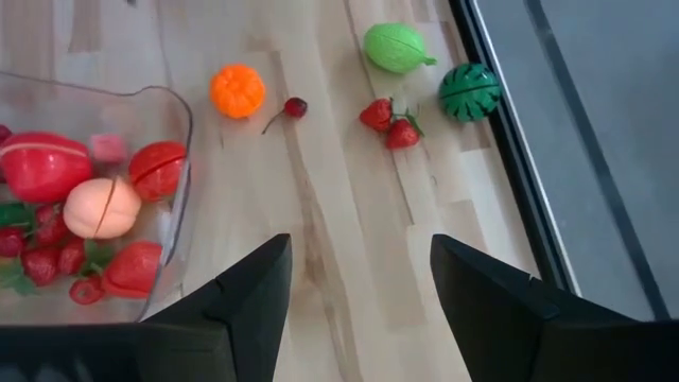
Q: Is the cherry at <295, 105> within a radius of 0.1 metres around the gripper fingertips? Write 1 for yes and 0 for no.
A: 0
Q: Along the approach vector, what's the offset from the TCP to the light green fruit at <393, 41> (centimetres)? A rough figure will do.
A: 30 centimetres
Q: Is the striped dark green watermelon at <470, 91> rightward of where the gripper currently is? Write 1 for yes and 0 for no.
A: 1
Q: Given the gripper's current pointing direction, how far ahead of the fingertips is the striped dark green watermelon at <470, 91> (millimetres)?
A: 268 millimetres
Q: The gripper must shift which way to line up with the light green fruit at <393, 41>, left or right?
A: right
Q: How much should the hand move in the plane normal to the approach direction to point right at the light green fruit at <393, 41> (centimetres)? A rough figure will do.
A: right: 5 centimetres / up: 7 centimetres
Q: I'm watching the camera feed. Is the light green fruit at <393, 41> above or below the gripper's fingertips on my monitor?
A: above
